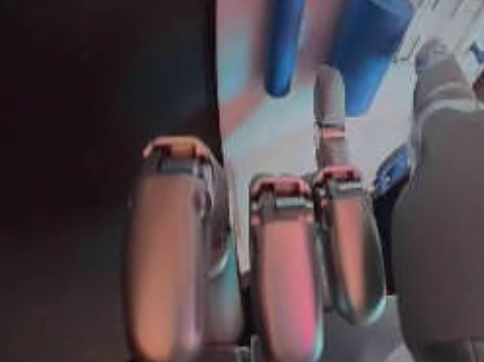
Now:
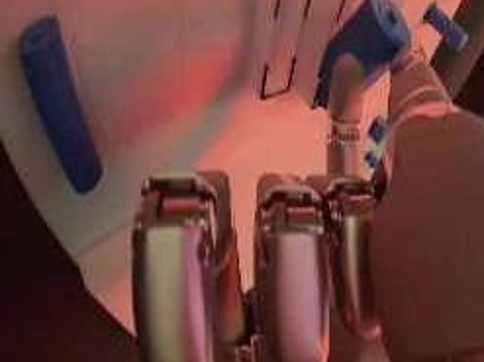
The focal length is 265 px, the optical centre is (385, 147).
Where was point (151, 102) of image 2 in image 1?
[322, 39]
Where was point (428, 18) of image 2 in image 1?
out of view
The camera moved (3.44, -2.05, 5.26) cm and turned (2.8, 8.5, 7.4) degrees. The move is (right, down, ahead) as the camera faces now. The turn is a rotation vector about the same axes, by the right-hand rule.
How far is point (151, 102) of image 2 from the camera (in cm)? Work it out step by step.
Same point in image 1: (322, 39)
Lens distortion: too large to triangulate
Depth by eye ≈ 8.3 cm
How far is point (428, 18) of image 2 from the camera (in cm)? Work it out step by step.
Same point in image 1: out of view, so can't triangulate
Depth by eye ≈ 23.5 cm
